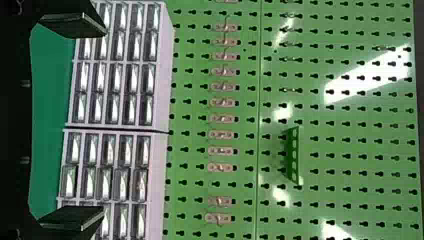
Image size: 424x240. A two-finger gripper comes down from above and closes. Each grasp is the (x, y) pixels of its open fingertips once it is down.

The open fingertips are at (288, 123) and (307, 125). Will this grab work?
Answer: No

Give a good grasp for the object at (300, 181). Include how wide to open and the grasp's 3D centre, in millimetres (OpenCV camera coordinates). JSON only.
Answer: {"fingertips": [[284, 150], [308, 165]], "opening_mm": 81, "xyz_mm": [238, 102, 615]}

